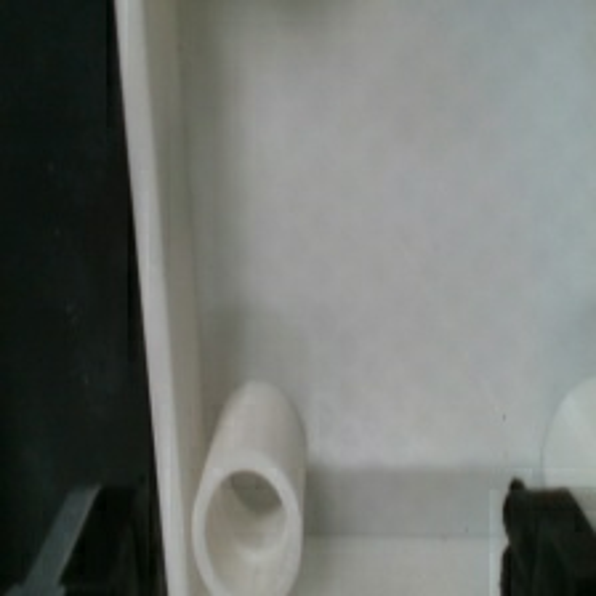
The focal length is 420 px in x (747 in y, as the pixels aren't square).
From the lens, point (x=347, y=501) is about 0.15 meters away.
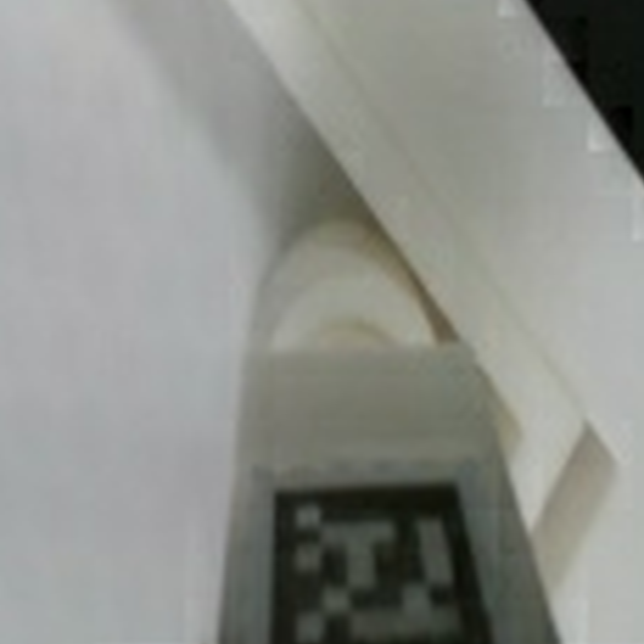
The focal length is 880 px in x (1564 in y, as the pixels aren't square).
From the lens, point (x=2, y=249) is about 0.15 meters away.
